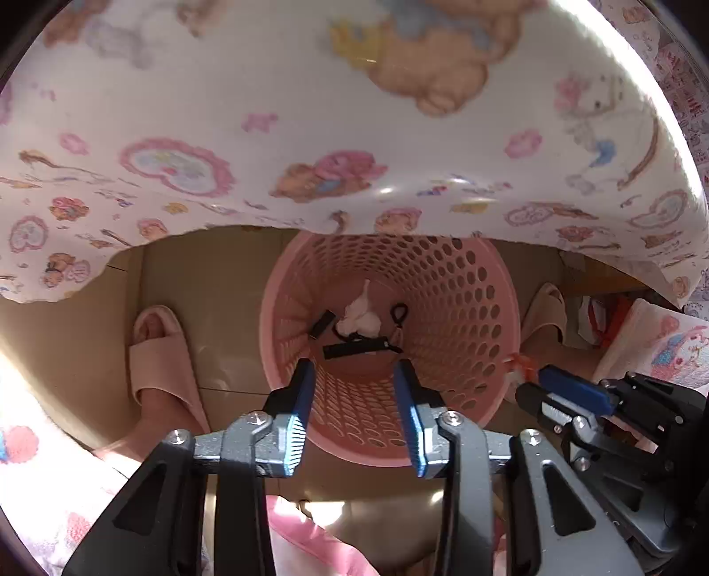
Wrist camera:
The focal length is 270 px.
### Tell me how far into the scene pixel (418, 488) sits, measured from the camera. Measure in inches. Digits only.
18.0

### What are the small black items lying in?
A pink basket

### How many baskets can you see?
One

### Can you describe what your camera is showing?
A pink perforated basket holding a few small black and white items stands on a tiled floor below white fabric printed with bears and hearts, with sandalled feet on either side and dark gripper fingers in front.

